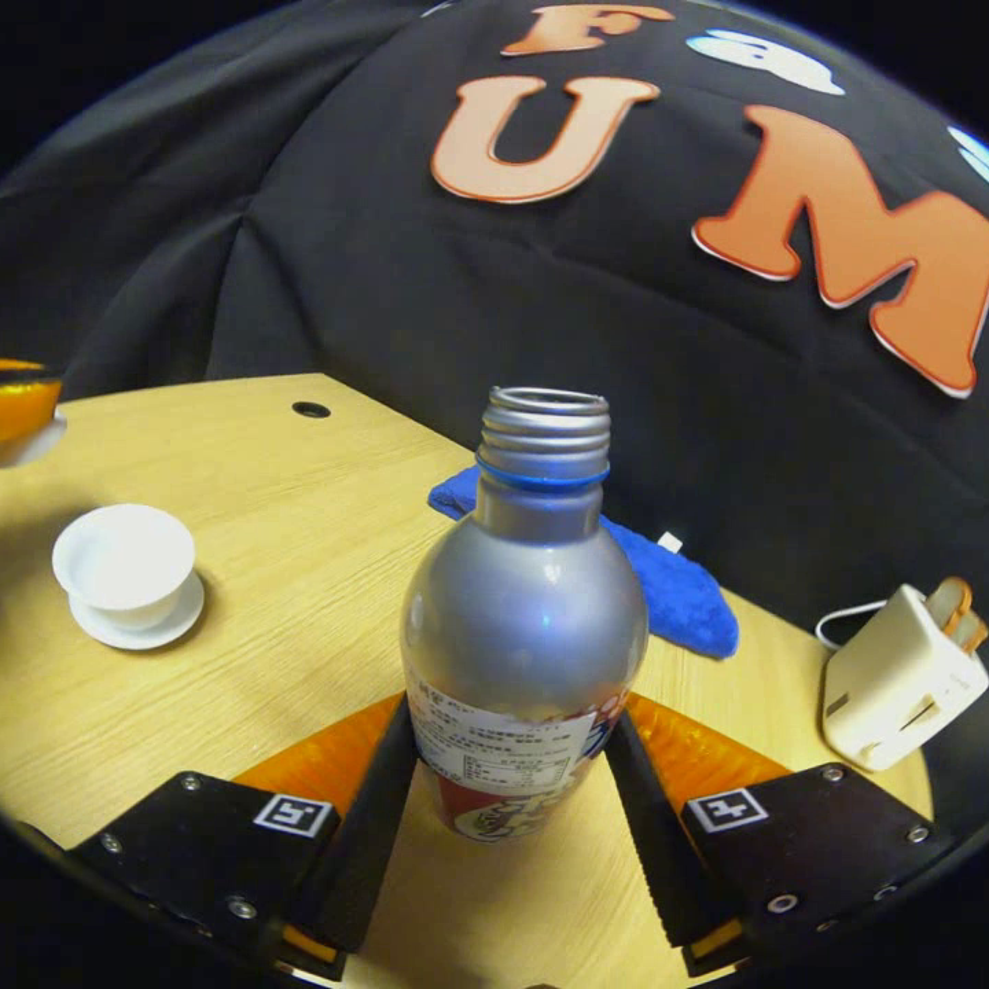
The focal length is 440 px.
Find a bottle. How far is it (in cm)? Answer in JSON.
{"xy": [528, 602], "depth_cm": 8.2}
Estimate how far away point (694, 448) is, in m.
0.439
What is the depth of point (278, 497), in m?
0.337
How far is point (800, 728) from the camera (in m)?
0.284
